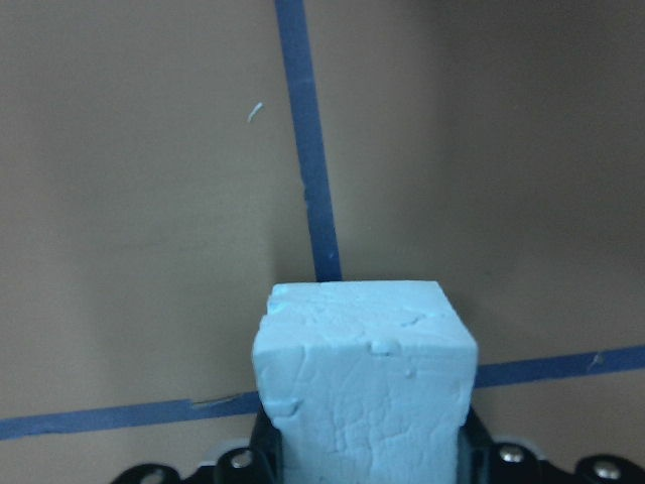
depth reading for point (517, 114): 167 millimetres
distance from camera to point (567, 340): 184 millimetres
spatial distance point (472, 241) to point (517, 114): 48 millimetres
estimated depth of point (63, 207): 178 millimetres
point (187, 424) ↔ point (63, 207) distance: 101 millimetres
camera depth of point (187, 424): 196 millimetres
